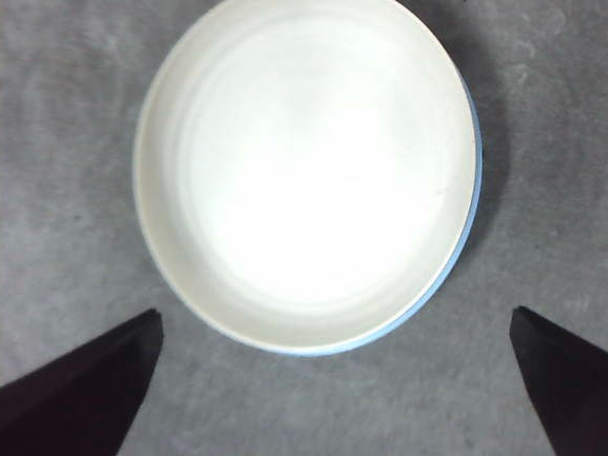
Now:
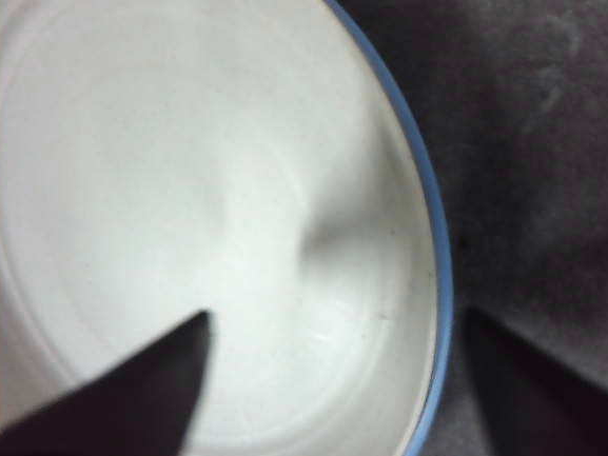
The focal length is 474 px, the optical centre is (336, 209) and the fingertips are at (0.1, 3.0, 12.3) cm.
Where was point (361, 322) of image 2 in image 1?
[425, 198]
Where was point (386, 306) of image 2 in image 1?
[441, 186]
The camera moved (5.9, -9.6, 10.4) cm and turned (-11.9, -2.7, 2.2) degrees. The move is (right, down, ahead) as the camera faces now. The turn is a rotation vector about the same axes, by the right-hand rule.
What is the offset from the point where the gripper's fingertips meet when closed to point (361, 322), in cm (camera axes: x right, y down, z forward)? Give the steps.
In image 1: (425, 198)
Lens distortion: small
With the camera's turn undone = (425, 198) rotated by (11.9, 2.7, -2.2) degrees = (449, 93)
Shift in y = 93 - 322 = -229 px
Pixels from centre = 93 - 209 = -116 px
Depth = (focal length * move down - pixels from centre * move ahead) / shift = (474 * (-9.6) - (-116) * 10.4) / (-229) = (-4550.4 - (-1206.4)) / (-229) = -3344 / (-229) = 14.6 cm
Right of the camera = (x - centre x) * depth / focal length = (361 - 336) * 14.6 / 474 = 0.8 cm
Down from the camera = (y - centre y) * depth / focal length = (322 - 209) * 14.6 / 474 = 3.5 cm
Offset = (right, down, depth) - fingertips = (0.8, 3.5, 14.6) - (0.1, 3.0, 12.3) = (0.7, 0.5, 2.3) cm
If I closed now, would that point be between the fingertips? no
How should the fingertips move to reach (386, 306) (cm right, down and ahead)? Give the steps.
In image 1: (441, 186)
Lens distortion: small
With the camera's turn undone = (441, 186) rotated by (11.9, 2.7, -2.2) degrees = (466, 79)
Shift in y = 79 - 306 = -227 px
Pixels from centre = 79 - 209 = -130 px
Depth = (focal length * move down - pixels from centre * move ahead) / shift = (474 * (-9.6) - (-130) * 10.4) / (-227) = (-4550.4 - (-1352)) / (-227) = -3198.4 / (-227) = 14.1 cm
Right of the camera = (x - centre x) * depth / focal length = (386 - 336) * 14.1 / 474 = 1.5 cm
Down from the camera = (y - centre y) * depth / focal length = (306 - 209) * 14.1 / 474 = 2.9 cm
Offset = (right, down, depth) - fingertips = (1.5, 2.9, 14.1) - (0.1, 3.0, 12.3) = (1.4, -0.1, 1.8) cm
If I closed now, would that point be between the fingertips? no
